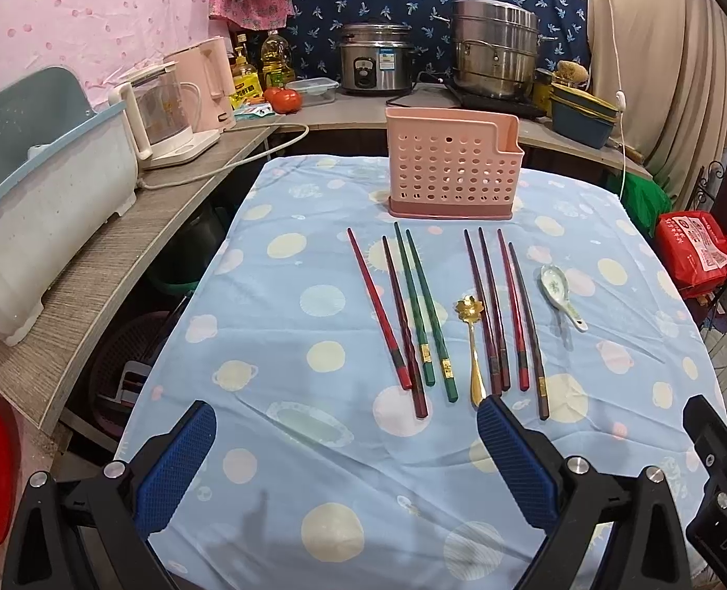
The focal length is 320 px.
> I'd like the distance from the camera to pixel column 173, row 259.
about 61.6 cm
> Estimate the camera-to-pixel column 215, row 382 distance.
about 27.1 cm
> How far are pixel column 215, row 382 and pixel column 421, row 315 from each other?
about 21.2 cm
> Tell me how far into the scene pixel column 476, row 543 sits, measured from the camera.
about 16.7 cm
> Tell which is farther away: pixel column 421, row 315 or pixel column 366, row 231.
pixel column 366, row 231
